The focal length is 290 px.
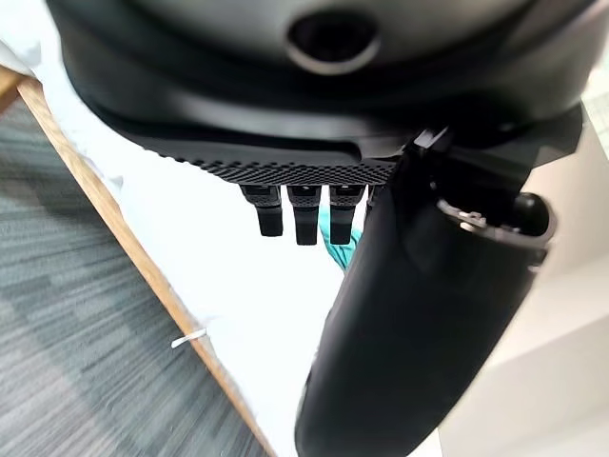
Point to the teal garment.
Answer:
[337, 249]

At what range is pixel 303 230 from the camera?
7.38 inches

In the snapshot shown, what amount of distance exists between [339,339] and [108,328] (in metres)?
0.934

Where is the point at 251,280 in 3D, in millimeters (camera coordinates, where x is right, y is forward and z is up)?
(-136, 589, -83)

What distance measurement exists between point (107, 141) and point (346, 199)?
572mm

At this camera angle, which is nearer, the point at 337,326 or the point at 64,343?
the point at 337,326

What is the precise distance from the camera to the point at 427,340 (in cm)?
5.6

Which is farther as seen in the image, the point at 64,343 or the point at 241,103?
the point at 64,343

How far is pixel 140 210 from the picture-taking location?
0.552 metres

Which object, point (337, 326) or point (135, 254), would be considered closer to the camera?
point (337, 326)

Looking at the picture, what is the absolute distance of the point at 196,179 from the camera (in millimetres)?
547

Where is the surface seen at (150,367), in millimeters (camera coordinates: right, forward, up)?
(-480, 830, -365)

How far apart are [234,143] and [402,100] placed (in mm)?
34

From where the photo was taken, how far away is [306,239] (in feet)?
0.632

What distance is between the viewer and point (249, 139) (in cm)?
6.0

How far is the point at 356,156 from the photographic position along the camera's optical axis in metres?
0.068

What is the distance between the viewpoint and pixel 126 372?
2.490 feet
